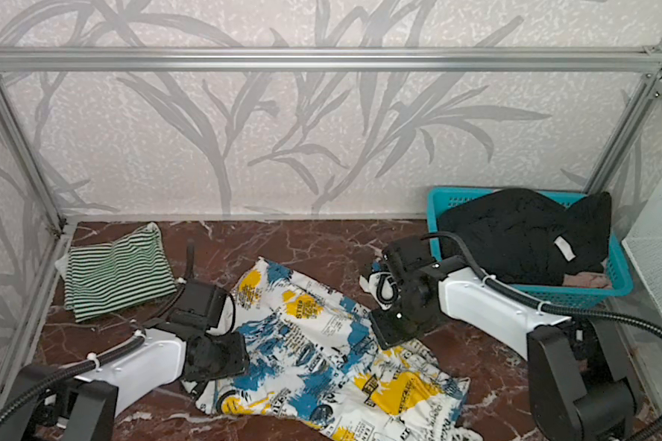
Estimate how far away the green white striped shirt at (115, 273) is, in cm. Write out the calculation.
Edge pixels: (65, 289), (165, 257)
Actual size ~ 20.3 cm
Apparent size = sqrt((165 - 65)**2 + (289 - 257)**2) = 105 px
Focal length ~ 550 px
Distance from the camera = focal length * actual size / apparent size = 550 * 20.3 / 105 = 106.3 cm
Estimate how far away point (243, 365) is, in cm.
86.3
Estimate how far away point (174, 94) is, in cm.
104.3
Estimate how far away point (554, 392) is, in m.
0.550
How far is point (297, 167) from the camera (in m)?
1.187
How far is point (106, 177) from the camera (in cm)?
119.9
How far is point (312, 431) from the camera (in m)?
0.900
